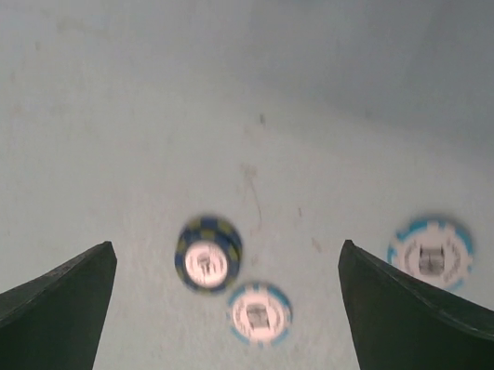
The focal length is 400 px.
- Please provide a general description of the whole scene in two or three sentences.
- The photo shows a plain, light grey surface with several round items resembling poker chips lying on it. A dark-edged item and a pale one lie close together near the lower middle, while another pale one with blue markings lies to the right. Two dark gripper fingers enter the view from the lower left and lower right.
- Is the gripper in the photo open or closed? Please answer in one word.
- Open
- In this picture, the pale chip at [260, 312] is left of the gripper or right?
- Right
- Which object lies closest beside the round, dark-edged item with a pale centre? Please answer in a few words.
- A pale round chip
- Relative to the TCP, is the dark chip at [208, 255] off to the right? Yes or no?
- No
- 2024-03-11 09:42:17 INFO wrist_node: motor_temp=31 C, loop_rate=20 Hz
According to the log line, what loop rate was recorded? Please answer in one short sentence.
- The recorded loop rate was 20 Hz.
